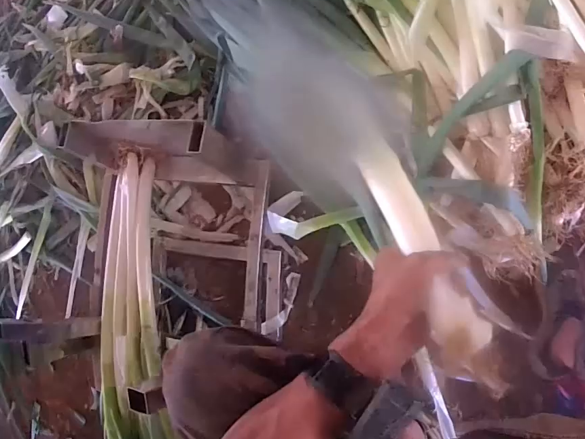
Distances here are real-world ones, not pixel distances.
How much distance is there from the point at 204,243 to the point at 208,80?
13.11 inches

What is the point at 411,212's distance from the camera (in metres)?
0.425

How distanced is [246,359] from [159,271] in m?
0.570

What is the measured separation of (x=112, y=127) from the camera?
736mm

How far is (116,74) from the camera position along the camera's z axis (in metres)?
0.872

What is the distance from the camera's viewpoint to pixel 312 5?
74.1cm

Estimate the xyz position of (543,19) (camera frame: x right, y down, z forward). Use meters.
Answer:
(0.323, -0.273, 0.440)

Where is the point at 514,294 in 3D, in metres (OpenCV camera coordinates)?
(0.374, 0.141, 0.646)

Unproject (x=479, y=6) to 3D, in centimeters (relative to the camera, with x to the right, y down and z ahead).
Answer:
(23.7, -28.9, 46.9)

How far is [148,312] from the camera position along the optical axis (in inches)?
25.22

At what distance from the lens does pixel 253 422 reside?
0.325 m

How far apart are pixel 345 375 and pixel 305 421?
0.053m

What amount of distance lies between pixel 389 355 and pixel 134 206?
506mm

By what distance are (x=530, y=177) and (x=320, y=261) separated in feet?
1.374

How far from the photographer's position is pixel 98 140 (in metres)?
0.710

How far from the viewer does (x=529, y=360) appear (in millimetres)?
644

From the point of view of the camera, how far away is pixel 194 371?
35.5 cm
